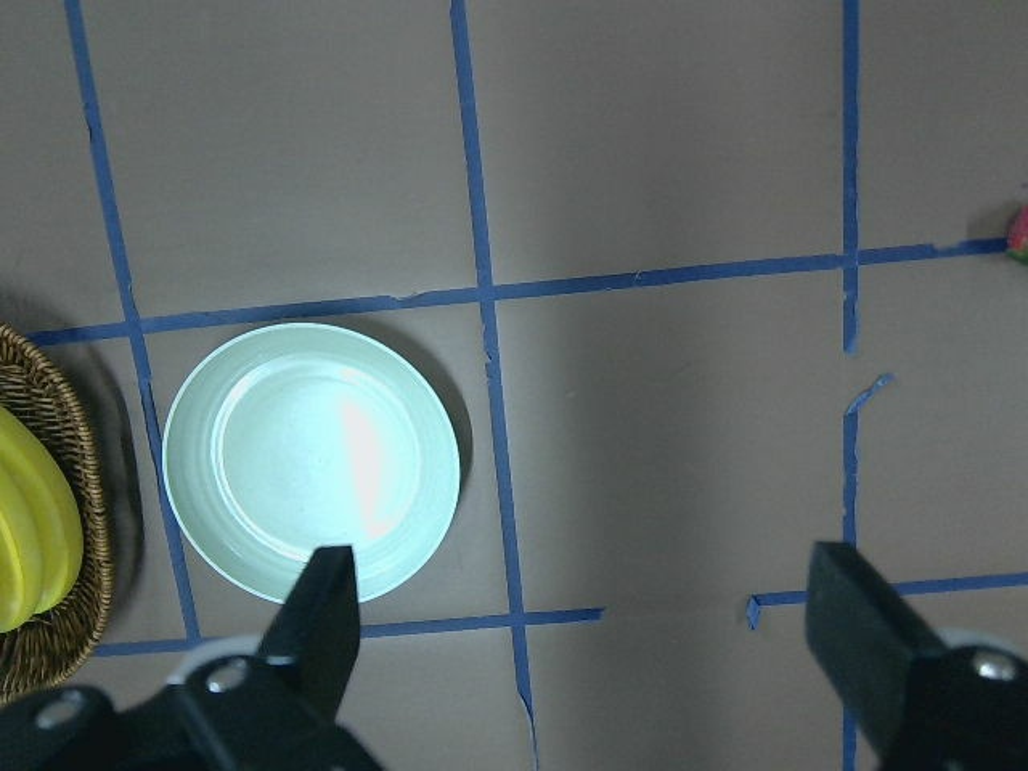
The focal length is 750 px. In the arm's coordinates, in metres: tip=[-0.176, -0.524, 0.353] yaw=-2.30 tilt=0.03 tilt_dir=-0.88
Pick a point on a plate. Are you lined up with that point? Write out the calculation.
Plate: pixel (309, 440)
Going straight down, the gripper lands at: (553, 350)
Gap right in the image ≈ -0.167 m
Gap up in the image ≈ -0.059 m
Image right, in the arm's axes = (cos(yaw), sin(yaw)) = (cos(-2.30), sin(-2.30)) = (-0.666, -0.746)
Image up, in the arm's axes = (-sin(yaw), cos(yaw)) = (0.746, -0.666)
Move = gap right × image right + gap up × image up = -0.167 × (-0.666, -0.746) + (-0.059) × (0.746, -0.666) = (0.067, 0.164) m
Goal = tip + move = (-0.176, -0.524) + (0.067, 0.164) = (-0.109, -0.360) m
Distance to move = √(0.067² + 0.164²) = 0.177 m
Lined up (within 0.02 m)? 0.177 ≥ 0.02, so no
